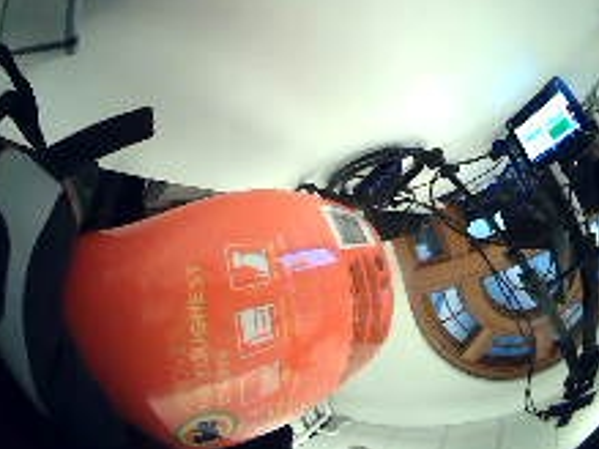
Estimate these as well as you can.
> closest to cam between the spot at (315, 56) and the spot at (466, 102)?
the spot at (315, 56)
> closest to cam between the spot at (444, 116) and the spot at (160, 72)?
the spot at (160, 72)
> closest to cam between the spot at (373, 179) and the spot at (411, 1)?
the spot at (411, 1)
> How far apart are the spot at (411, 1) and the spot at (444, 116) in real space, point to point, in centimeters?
approx. 15.5 cm
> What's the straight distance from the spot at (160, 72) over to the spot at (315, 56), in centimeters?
approx. 9.0 cm
